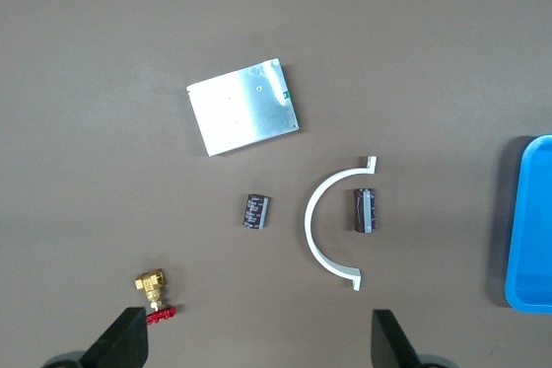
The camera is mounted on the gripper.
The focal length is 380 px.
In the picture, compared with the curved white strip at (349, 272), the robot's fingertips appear lower.
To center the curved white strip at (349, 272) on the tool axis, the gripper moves 0.108 m right and 0.103 m down.
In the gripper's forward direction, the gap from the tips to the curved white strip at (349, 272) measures 0.398 m.
